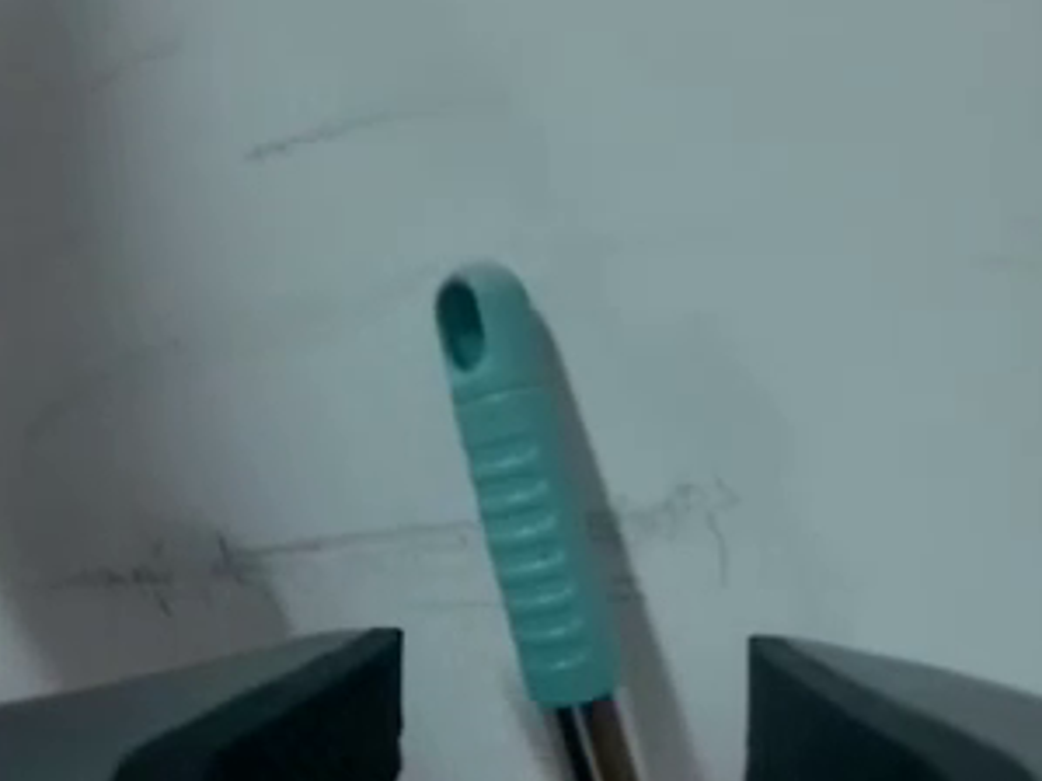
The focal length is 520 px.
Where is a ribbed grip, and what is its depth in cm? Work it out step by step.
Position in the image: (489, 332)
Opposite edges: (475, 498), (573, 474)
Size in the image = √((573 - 475)² + (498 - 474)²) = 101 px
Physical size ≈ 2.1 cm
Distance = focal length · physical size / size in the image = 520 · 2.1 / 101 = 10.8 cm
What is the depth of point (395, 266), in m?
0.12
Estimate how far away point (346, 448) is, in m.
0.14
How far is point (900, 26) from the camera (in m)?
0.10
